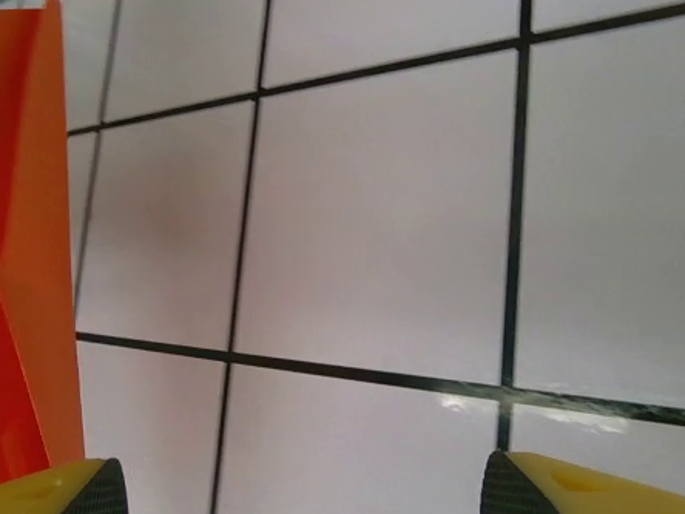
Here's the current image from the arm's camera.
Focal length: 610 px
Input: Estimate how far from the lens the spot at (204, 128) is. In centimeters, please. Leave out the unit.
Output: 24.6
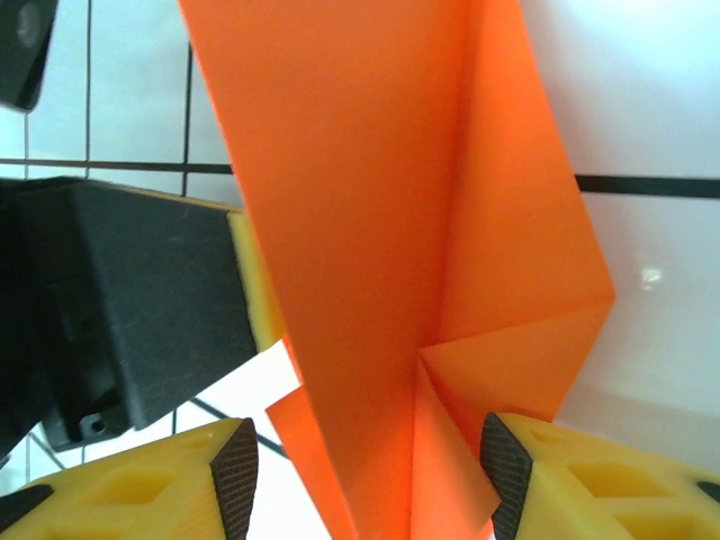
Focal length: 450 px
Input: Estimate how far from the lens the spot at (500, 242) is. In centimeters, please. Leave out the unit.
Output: 10.4
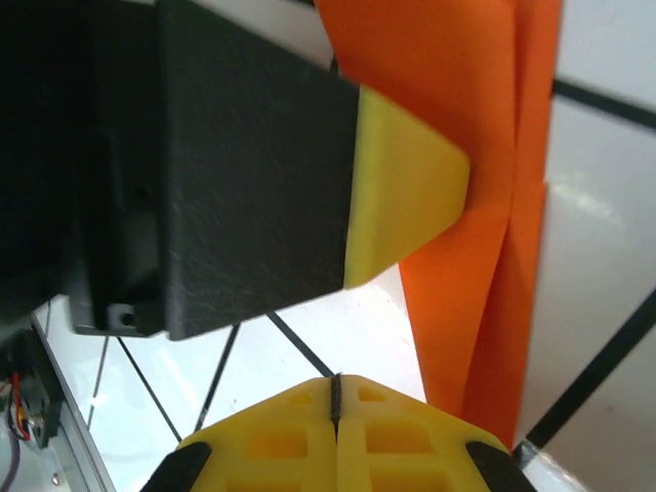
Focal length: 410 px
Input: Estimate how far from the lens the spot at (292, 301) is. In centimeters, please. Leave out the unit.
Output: 7.3
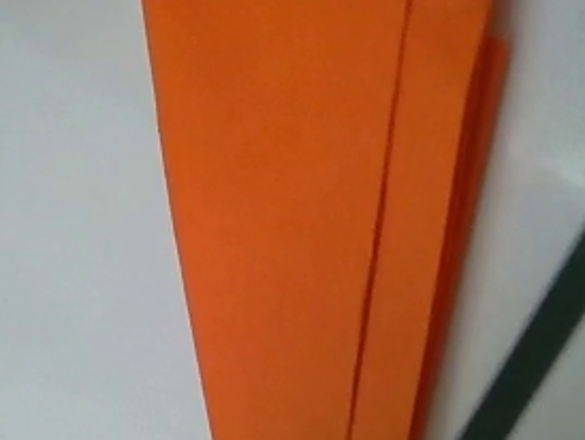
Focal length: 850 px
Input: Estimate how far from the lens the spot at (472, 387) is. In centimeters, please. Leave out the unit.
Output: 7.8
